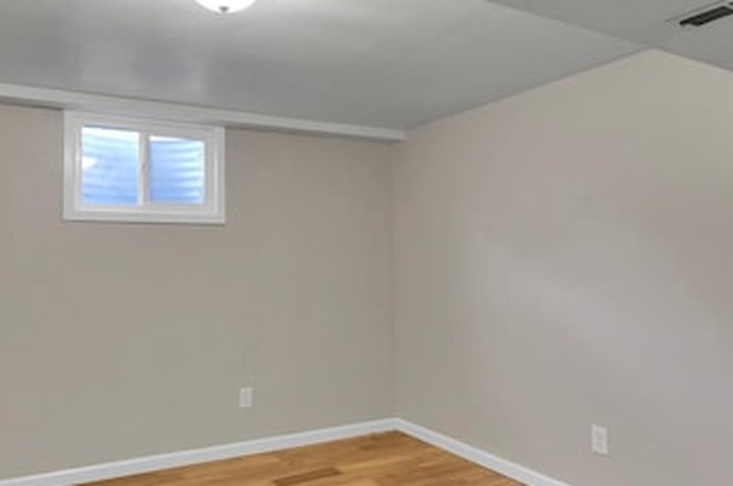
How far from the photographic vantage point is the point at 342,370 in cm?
408

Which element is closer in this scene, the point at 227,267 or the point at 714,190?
the point at 714,190

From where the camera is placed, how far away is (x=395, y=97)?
11.2 ft

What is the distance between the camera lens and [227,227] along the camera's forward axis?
3619mm

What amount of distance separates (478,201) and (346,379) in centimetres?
159

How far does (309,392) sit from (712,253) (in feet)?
8.25

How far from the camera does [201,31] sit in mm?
2274

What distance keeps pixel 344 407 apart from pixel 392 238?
1.33m

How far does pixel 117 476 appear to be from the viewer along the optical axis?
10.3ft

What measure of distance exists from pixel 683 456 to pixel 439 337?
5.26 feet

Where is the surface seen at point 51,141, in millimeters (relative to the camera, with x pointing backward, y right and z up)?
(-3009, -1844, 592)

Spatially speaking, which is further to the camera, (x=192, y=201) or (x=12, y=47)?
(x=192, y=201)

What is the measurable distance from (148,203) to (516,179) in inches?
89.4

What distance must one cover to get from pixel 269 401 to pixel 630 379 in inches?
85.1

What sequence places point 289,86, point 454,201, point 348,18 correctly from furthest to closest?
point 454,201, point 289,86, point 348,18

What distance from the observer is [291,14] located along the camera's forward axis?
2165mm

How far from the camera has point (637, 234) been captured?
2.89 m

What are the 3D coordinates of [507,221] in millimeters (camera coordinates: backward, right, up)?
(-3513, 823, 136)

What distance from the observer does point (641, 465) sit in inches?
112

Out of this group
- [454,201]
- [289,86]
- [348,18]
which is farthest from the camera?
[454,201]

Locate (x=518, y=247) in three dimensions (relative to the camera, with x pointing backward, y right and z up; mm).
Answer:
(-3445, 870, -24)

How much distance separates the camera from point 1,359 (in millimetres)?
2826

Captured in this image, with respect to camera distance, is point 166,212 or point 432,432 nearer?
point 166,212
